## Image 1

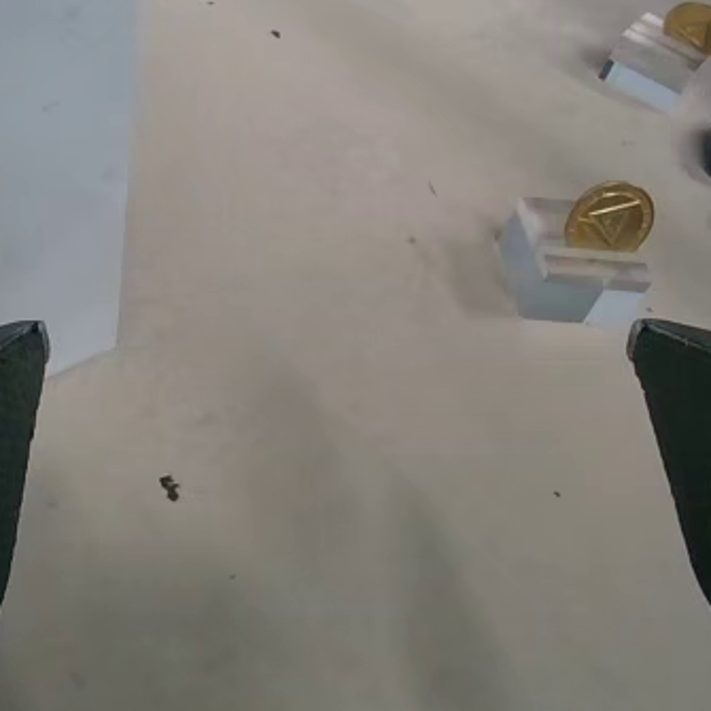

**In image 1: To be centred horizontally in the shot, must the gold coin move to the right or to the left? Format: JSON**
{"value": "left"}

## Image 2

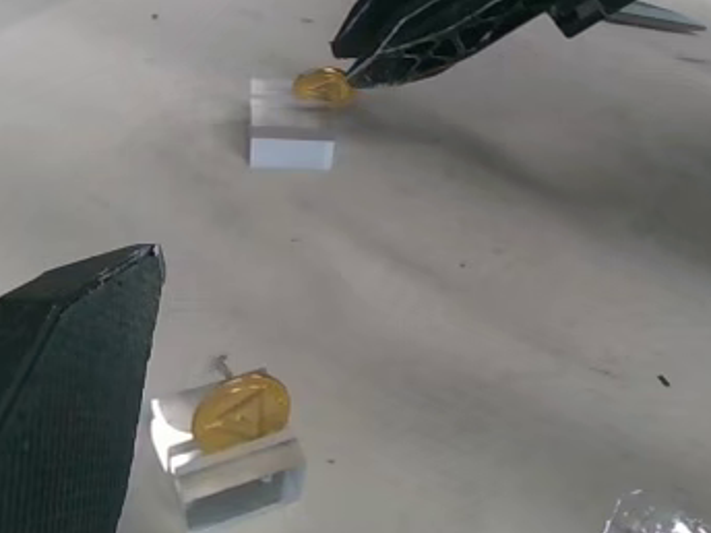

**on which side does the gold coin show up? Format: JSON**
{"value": "left"}

